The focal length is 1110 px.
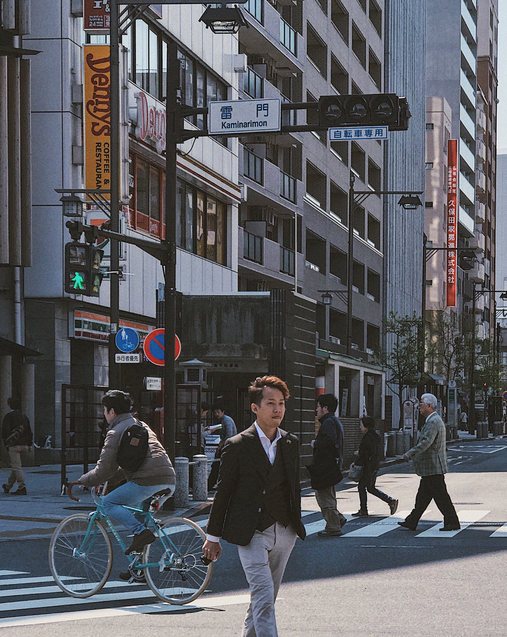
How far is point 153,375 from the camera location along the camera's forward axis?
2378 centimetres

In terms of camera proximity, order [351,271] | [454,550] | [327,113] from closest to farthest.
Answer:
[454,550] → [327,113] → [351,271]

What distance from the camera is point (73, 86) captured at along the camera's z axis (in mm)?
28140

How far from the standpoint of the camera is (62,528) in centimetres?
987

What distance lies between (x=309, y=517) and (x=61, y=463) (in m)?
5.14

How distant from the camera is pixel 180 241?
3504 centimetres

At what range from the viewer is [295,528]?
6713 millimetres

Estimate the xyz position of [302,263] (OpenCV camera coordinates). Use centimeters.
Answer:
(214, -240, 4809)

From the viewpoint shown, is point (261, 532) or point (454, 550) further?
point (454, 550)

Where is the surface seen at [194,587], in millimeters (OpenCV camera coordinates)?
(-495, 2265, 9334)

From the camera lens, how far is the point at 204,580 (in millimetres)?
9176

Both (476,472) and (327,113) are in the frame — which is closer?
(327,113)

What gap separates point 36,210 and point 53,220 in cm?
53

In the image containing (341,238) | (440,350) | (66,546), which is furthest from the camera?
(440,350)

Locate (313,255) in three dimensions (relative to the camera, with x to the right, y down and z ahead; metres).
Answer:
(2.88, -3.03, 53.23)

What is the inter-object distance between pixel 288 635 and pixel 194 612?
3.89ft

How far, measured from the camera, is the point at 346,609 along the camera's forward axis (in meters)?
9.27

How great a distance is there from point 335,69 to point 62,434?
134 ft

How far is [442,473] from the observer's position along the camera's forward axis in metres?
15.2

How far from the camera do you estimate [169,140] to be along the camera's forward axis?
18.5m

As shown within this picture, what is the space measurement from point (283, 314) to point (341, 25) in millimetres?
37504

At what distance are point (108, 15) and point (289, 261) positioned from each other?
2029 cm

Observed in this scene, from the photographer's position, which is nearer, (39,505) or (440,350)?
(39,505)
